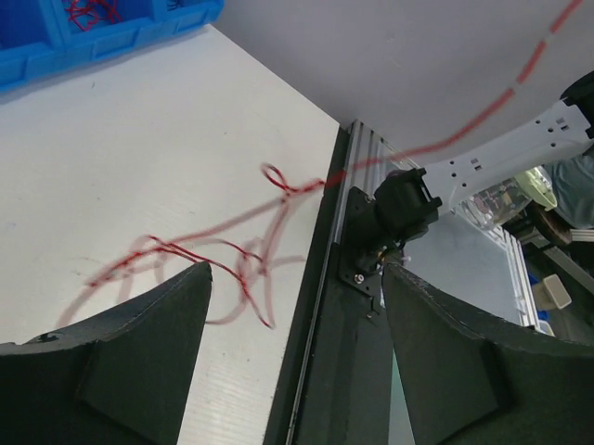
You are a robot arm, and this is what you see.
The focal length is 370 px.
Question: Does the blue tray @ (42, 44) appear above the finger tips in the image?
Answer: Yes.

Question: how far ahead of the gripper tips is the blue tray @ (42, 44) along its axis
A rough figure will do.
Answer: 11 inches more.

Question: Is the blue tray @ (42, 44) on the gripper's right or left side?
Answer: Left, judging by the image.

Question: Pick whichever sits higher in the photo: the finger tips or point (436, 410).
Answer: In the photo, the finger tips appear higher than point (436, 410).

